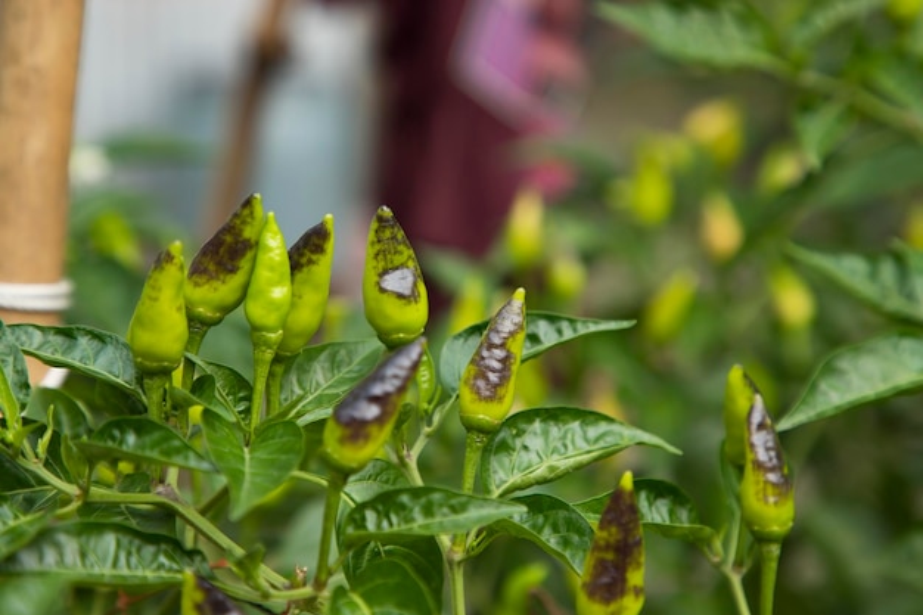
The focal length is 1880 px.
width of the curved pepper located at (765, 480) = 1.2 centimeters.
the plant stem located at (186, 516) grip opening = 0.3 centimeters.
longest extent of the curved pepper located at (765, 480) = 3.5 centimeters.
